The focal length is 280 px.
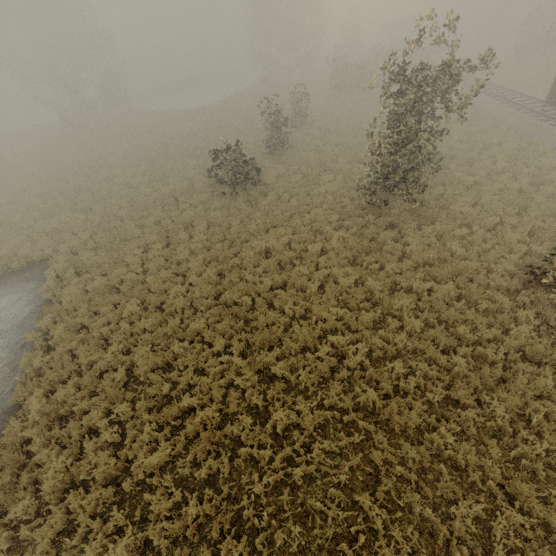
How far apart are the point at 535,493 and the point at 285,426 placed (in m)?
5.05

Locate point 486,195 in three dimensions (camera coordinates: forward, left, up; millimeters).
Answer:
(13086, -9794, 3864)

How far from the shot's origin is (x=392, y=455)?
239 inches

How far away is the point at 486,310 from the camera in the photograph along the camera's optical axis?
349 inches

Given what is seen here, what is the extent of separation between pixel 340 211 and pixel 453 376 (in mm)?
8870

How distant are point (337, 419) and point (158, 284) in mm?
8677

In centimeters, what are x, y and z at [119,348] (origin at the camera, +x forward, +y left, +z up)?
(920, 524, -234)

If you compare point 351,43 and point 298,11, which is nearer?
point 298,11

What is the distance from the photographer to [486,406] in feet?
21.7

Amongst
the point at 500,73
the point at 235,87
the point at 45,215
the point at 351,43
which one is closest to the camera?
the point at 45,215

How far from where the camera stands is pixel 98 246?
1467 cm

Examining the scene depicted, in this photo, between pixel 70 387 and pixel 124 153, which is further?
pixel 124 153

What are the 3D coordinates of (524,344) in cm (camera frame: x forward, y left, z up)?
(783, -694, -187)

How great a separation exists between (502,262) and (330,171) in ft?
38.3

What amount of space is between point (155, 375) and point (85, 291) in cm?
606

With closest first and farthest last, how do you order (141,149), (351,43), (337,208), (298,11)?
(337,208)
(141,149)
(298,11)
(351,43)

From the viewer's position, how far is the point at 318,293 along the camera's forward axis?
10.4 m

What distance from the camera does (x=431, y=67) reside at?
10.2 metres

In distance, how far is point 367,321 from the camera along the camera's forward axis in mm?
8969

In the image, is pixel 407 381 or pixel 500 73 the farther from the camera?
pixel 500 73

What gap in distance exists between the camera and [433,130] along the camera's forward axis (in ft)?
38.3
